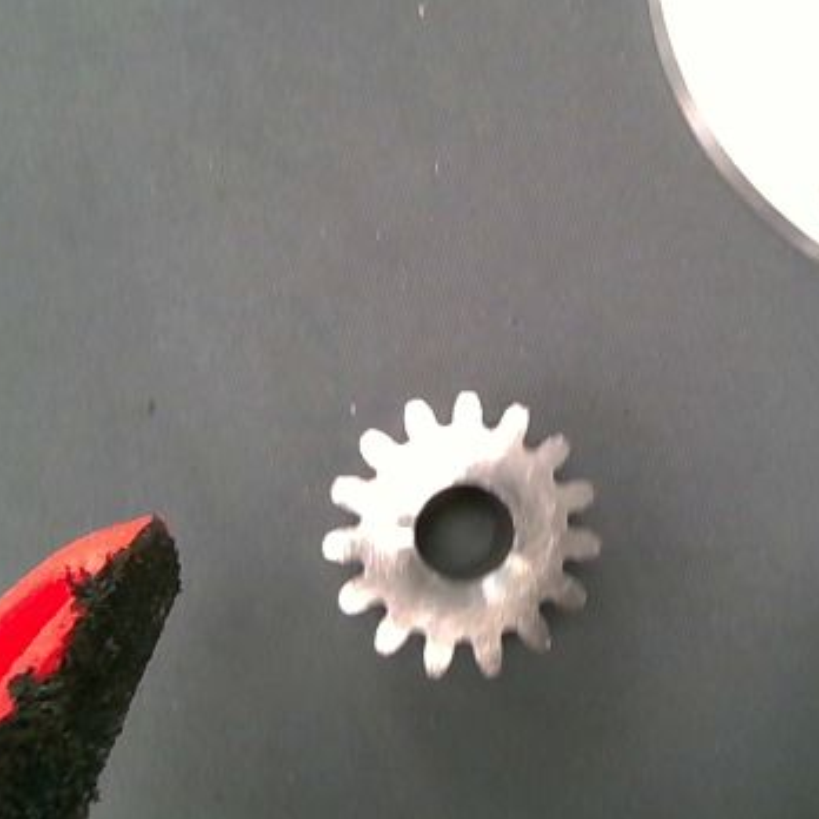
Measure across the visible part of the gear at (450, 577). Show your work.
Real span: about 3.6 cm
Edges: (426, 670), (490, 426)
Span in pixels = sqrt((490 - 426)^2 + (670 - 426)^2) = 252 px
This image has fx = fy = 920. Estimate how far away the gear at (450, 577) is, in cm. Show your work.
Depth = focal length * real span / span in pixels = 920 * 3.6 / 252 = 13.1 cm
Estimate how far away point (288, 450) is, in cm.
15.6
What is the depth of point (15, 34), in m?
0.16
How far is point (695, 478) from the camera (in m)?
0.17
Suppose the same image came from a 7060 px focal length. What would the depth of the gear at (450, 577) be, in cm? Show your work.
Depth = focal length * real span / span in pixels = 7060 * 3.6 / 252 = 100.9 cm
